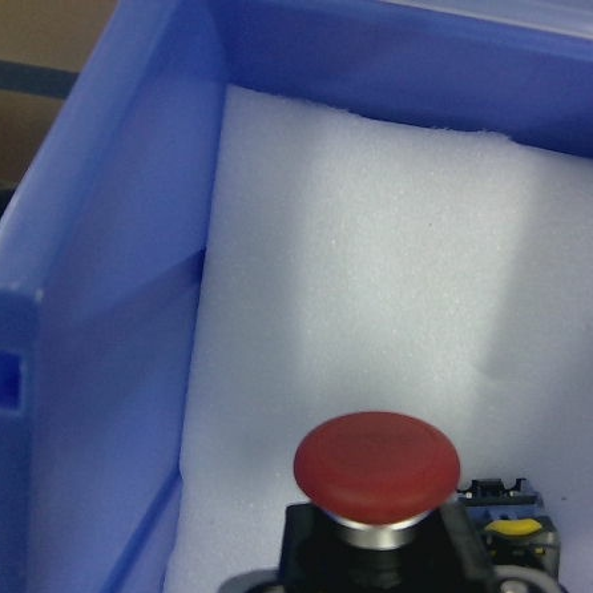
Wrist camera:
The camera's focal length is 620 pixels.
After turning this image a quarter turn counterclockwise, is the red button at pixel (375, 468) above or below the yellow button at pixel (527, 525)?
below
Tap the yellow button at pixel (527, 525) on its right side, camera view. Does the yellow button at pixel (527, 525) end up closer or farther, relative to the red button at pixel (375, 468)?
closer
